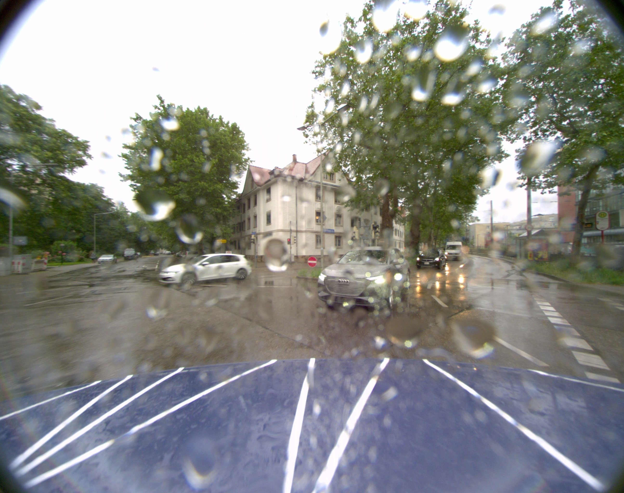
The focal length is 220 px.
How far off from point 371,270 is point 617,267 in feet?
52.6

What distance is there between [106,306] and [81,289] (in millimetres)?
6310

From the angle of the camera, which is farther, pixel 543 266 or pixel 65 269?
pixel 65 269

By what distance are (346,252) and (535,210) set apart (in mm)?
19235

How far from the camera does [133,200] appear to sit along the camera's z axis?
3164 centimetres

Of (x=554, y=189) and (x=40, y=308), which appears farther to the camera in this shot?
(x=554, y=189)

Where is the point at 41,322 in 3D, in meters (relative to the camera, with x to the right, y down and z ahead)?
(-6.80, 1.83, 5.49)

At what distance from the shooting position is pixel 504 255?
3186 centimetres

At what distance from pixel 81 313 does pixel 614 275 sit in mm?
20633

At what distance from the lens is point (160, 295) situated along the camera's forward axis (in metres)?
8.36

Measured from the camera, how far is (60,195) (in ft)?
64.6

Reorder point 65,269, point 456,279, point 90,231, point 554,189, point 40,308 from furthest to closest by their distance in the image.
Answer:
point 90,231 > point 65,269 > point 554,189 > point 456,279 > point 40,308

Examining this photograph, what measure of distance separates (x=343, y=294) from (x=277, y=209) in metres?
21.7

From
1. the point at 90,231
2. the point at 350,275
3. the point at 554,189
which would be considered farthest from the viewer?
the point at 90,231

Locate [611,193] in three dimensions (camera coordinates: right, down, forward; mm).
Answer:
(17956, -3352, 13191)

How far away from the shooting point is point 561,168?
989 centimetres

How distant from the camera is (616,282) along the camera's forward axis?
9399 millimetres

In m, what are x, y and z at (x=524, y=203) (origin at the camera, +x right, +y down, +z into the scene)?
(19.73, -4.28, 20.44)

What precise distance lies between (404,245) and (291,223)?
50.1 metres

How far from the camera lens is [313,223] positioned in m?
27.3

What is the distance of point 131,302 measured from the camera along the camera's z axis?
7318 millimetres

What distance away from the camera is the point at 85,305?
7258 millimetres

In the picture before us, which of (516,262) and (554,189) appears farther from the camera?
(516,262)
